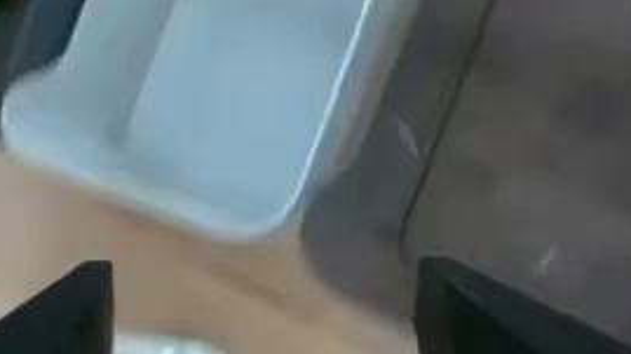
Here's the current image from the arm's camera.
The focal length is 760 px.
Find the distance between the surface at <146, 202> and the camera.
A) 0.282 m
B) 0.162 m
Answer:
A) 0.282 m
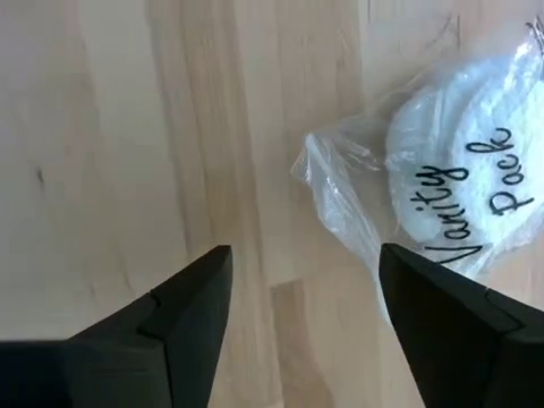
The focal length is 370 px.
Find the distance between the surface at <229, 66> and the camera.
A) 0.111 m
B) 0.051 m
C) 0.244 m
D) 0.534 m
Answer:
A) 0.111 m
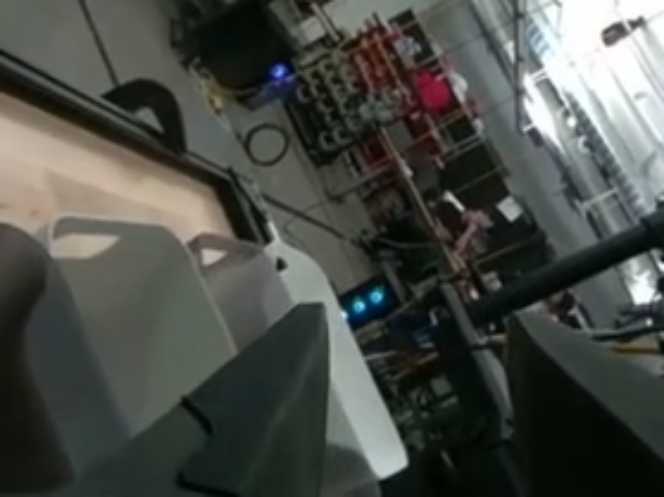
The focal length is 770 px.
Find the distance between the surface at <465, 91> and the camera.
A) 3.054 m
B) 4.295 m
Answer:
B) 4.295 m
